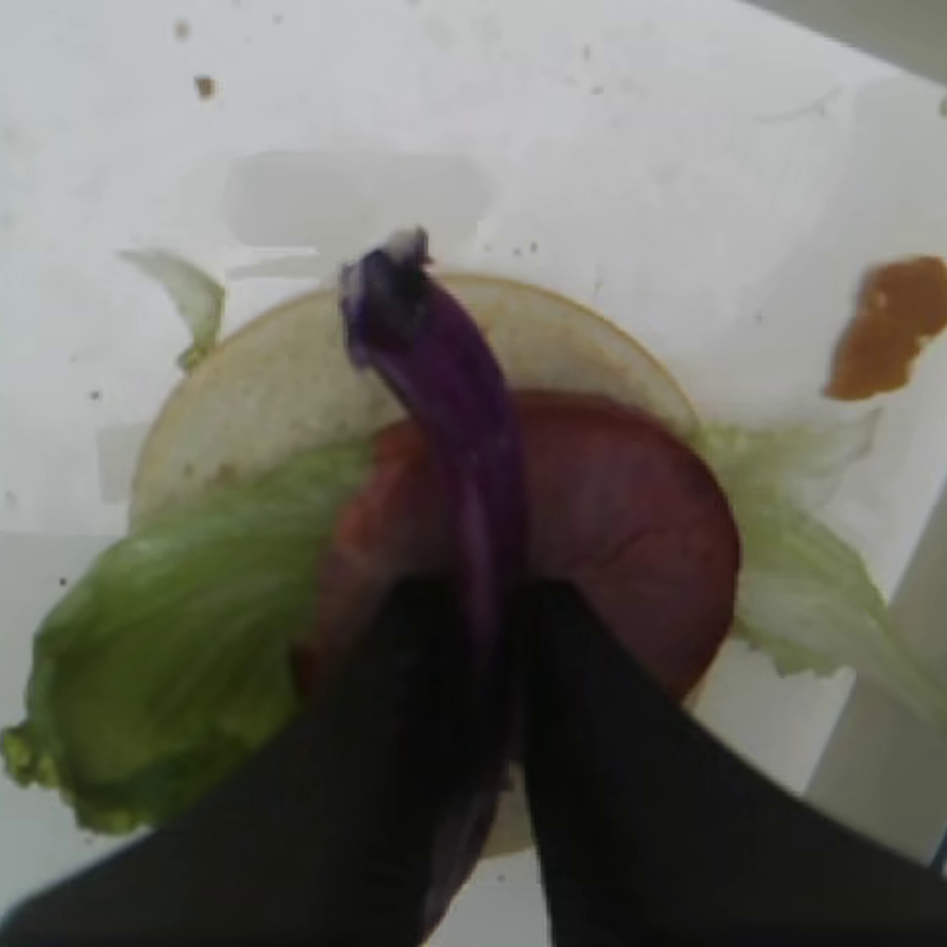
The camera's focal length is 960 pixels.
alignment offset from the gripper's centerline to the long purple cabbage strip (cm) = 0.9 left; 4.1 up
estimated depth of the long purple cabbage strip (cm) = 10.7
